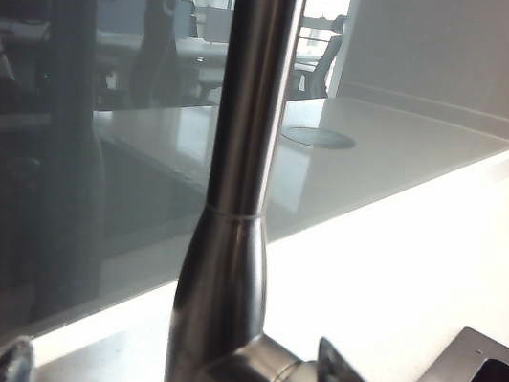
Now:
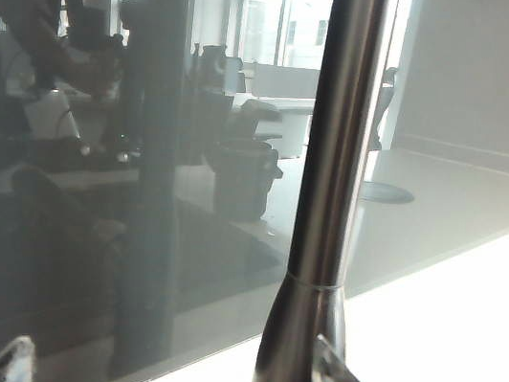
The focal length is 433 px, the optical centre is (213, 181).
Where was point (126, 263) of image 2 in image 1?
[41, 199]
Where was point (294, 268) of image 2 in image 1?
[212, 199]
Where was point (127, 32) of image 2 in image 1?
out of view
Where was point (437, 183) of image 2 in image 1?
[381, 132]
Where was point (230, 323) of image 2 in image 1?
[163, 265]
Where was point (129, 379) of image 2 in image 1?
[52, 320]
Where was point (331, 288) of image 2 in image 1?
[250, 218]
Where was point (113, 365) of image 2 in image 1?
[32, 305]
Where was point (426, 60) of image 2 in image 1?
[372, 1]
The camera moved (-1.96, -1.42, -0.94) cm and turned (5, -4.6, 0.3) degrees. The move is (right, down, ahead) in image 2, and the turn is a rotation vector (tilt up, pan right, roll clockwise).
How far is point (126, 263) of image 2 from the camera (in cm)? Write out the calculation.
Same point in image 1: (41, 199)
Lens distortion: small
Corrected for the turn = (41, 199) rotated by (-5, 4.6, -0.3) degrees = (79, 237)
Disparity in x = 79 - 126 = -47 px
Pixels from centre = 79 - 213 = -134 px
Depth = (focal length * move right - pixels from centre * move ahead) / disparity = (433 * (-1.96) - (-134) * (-0.94)) / (-47) = (-848.68 - 125.96) / (-47) = -974.64 / (-47) = 20.7 cm
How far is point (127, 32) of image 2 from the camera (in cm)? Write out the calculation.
Same point in image 1: out of view, so can't triangulate
Depth: about 17.8 cm
